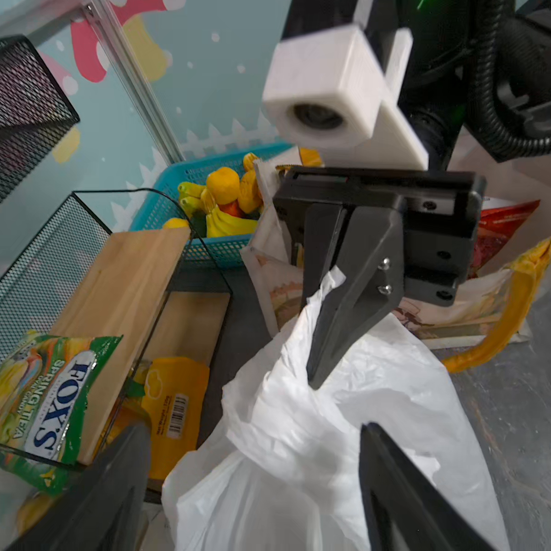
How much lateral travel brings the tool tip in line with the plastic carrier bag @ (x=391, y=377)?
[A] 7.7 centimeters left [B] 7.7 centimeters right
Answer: [B]
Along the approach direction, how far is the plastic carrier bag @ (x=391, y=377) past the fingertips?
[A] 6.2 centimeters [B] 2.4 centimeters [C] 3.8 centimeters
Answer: [A]
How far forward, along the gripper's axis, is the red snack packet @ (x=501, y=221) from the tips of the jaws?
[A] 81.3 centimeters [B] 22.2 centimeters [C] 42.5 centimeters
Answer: [B]
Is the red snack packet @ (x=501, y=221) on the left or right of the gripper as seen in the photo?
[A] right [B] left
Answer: [A]
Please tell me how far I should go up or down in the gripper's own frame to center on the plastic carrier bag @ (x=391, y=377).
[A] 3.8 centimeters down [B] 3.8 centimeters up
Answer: [A]
